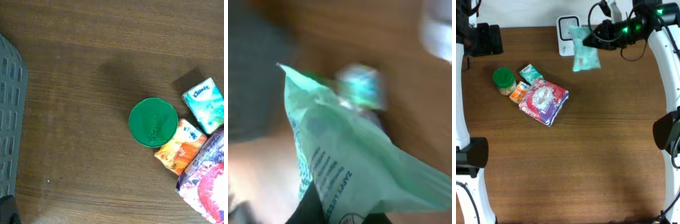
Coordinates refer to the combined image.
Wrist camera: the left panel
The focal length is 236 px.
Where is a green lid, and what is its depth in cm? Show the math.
Location: (153, 122)
Edge pixels: (135, 140), (170, 105)
Apparent span = sqrt((170 - 135)**2 + (140 - 105)**2) = 49 px
Actual span ~ 6.5 cm
Depth = focal length * actual span / apparent span = 236 * 6.5 / 49 = 31.3 cm
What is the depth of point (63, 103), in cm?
39.9
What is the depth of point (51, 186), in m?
0.40
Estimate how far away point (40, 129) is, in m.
0.40
